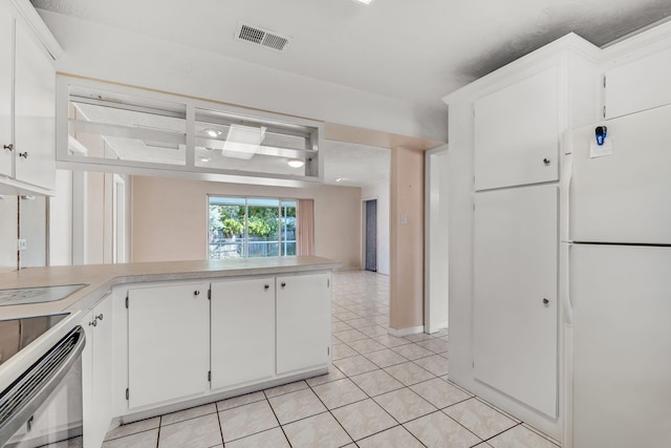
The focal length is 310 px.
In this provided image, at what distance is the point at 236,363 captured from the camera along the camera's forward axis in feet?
7.16

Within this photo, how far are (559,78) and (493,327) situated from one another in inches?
63.7

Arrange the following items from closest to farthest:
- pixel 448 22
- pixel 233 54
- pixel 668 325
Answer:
pixel 668 325 → pixel 448 22 → pixel 233 54

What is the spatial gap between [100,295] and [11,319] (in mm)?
556

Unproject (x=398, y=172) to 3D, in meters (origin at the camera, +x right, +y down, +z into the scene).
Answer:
(0.75, -0.61, 3.64)

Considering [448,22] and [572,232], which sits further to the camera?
[448,22]

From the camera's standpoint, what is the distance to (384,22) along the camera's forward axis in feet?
6.40

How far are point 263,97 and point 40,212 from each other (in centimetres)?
202

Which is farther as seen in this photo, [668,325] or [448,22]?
[448,22]

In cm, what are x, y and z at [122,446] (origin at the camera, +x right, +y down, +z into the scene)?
(-119, 124, 172)

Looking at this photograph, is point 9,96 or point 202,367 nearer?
point 9,96

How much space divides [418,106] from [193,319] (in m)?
2.88

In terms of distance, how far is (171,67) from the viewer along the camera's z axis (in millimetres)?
2225

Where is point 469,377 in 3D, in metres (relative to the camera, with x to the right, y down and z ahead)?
(1.01, 1.15, 2.31)

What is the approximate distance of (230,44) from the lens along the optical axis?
221cm

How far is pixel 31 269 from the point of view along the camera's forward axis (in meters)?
2.18

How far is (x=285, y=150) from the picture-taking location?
9.03ft

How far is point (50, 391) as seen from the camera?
88 centimetres

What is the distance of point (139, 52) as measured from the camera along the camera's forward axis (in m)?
2.13

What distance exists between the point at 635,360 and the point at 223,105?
2.88 meters

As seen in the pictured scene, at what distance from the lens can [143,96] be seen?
2.18 metres

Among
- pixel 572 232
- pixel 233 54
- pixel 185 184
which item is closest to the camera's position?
pixel 572 232

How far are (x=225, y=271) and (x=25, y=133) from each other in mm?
1277
